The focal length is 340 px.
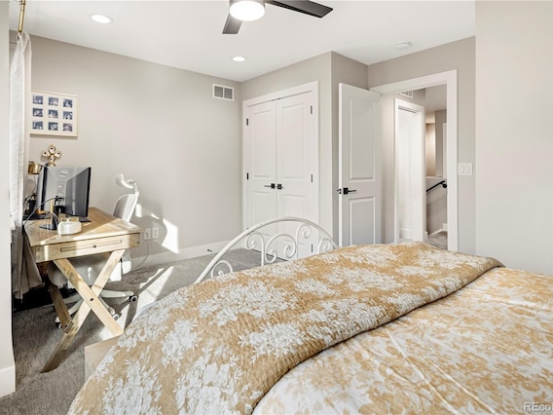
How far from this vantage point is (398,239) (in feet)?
14.8

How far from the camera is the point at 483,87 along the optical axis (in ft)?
7.46

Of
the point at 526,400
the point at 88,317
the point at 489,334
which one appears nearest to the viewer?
the point at 526,400

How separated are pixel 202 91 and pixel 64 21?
174 centimetres

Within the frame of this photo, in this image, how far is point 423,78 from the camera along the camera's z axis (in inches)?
142

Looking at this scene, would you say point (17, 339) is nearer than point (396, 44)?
Yes

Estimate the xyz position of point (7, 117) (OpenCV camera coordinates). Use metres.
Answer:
(-1.34, -0.45, 1.67)

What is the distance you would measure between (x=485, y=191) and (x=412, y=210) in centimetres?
292

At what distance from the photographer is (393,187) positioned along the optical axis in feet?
14.4

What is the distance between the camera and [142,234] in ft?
13.1

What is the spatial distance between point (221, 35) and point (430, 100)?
12.7 feet

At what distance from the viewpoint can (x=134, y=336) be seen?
1026mm

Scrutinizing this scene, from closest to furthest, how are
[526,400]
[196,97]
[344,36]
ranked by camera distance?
[526,400]
[344,36]
[196,97]

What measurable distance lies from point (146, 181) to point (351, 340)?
3.61m

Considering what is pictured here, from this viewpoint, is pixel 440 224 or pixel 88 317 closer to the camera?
pixel 88 317

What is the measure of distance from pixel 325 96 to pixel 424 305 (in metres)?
3.03

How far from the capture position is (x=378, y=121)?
4.04 metres

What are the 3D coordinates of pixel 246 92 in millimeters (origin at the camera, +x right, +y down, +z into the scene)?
(-421, -1635, 4780)

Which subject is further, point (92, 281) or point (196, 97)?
point (196, 97)

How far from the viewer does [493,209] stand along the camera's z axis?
227cm

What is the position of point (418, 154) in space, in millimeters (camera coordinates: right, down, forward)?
(2098, -786, 5002)

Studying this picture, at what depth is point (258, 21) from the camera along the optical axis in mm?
2949

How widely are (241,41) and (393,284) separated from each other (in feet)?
9.83
